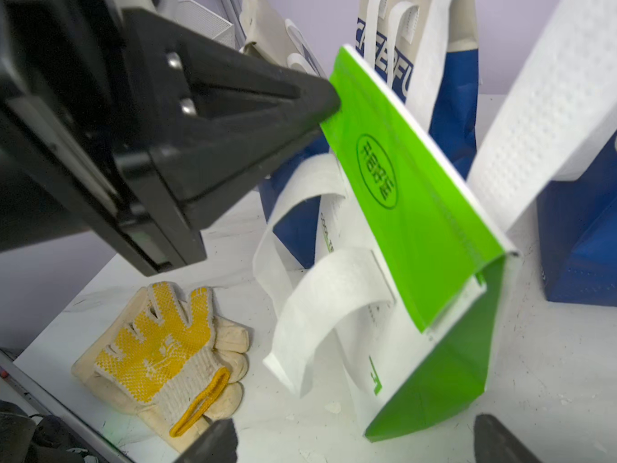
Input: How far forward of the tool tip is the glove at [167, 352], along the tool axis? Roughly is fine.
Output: 22 centimetres
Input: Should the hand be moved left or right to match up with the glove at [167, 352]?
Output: Left
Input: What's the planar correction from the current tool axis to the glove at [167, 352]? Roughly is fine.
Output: 23 centimetres left, 17 centimetres down
